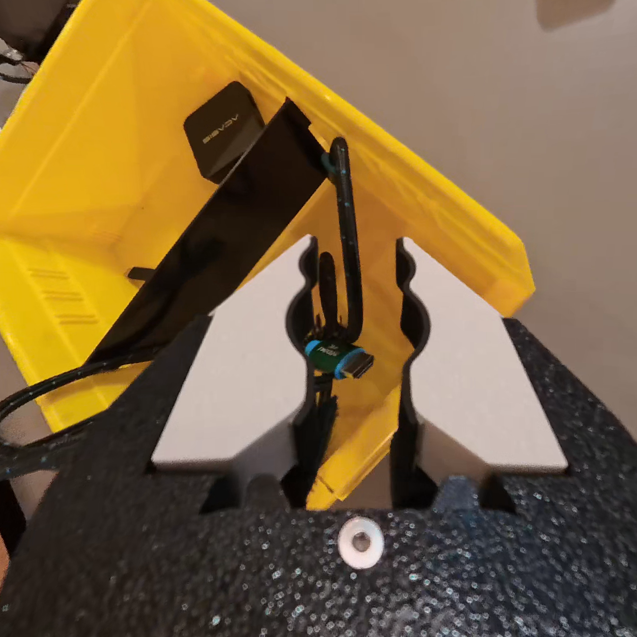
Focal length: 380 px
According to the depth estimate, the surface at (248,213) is 232 millimetres from the camera.
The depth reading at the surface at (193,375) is 83 millimetres.
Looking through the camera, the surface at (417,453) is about 76 millimetres away.
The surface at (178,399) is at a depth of 78 millimetres.
